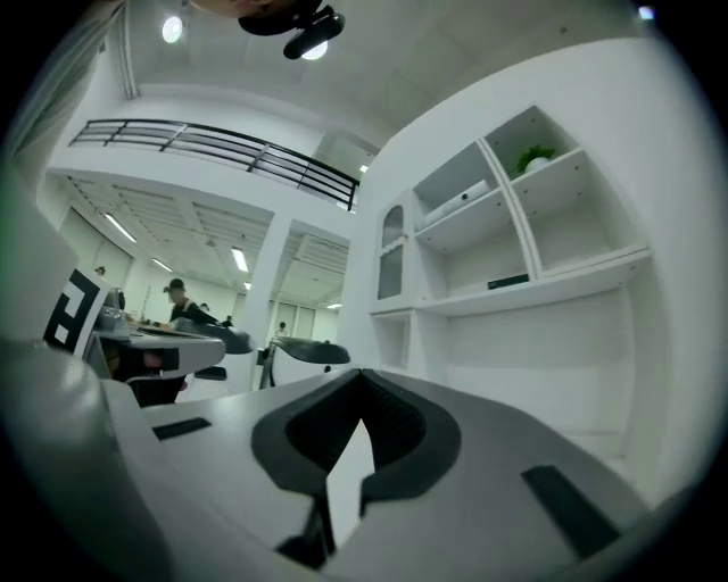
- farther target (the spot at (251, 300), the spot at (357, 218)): the spot at (357, 218)
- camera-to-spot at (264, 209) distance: 1.7 m
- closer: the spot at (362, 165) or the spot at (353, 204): the spot at (353, 204)
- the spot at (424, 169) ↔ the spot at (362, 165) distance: 2.9 m
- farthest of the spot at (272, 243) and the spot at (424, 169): the spot at (272, 243)
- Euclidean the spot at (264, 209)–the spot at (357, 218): 1.1 m
